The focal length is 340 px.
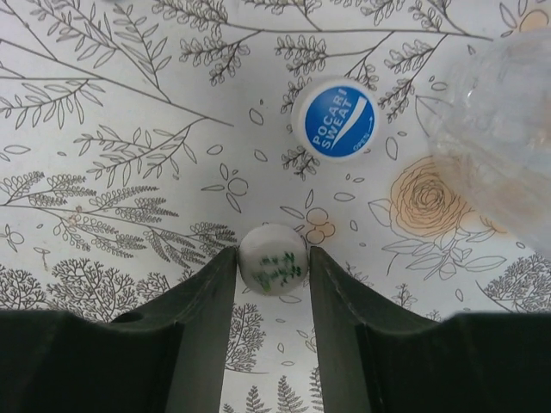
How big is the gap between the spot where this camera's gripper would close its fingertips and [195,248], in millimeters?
34

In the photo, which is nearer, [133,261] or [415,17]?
[415,17]

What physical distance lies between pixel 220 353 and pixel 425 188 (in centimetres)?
10.6

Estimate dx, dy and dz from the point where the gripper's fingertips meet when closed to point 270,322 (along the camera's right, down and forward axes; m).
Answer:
(-0.001, 0.037, 0.021)

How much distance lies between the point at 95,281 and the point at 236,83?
0.355 feet

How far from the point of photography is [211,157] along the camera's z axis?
5.28 inches

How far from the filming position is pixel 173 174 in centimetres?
13.6

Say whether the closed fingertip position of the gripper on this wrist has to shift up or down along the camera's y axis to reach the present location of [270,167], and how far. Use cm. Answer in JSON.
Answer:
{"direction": "up", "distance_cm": 3.6}

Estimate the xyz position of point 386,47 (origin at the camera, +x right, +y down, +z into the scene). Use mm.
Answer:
(40, -59, 122)

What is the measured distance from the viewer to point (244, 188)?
0.140 meters

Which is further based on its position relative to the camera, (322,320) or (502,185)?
(502,185)

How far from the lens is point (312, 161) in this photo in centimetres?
13.7

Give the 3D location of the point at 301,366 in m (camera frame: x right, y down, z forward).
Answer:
(0.014, 0.086, 0.185)

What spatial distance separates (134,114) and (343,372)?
0.364 feet

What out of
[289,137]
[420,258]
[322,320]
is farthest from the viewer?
[420,258]

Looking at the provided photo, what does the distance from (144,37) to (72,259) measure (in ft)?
0.322

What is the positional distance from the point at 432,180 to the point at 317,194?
0.165ft

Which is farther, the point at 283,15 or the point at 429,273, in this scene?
the point at 429,273

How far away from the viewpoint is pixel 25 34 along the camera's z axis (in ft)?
0.369

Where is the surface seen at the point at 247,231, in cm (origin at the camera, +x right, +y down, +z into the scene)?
(-1.2, 0.9, 14.8)

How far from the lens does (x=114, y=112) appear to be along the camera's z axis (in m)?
0.124

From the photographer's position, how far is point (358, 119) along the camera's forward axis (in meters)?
0.117

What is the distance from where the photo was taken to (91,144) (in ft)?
0.422

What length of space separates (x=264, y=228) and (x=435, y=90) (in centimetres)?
8.7

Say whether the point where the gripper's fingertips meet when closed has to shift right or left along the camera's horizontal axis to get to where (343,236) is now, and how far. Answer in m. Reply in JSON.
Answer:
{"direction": "right", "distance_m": 0.032}

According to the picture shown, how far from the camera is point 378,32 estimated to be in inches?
4.71

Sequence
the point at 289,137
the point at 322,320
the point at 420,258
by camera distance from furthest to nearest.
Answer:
the point at 420,258, the point at 289,137, the point at 322,320
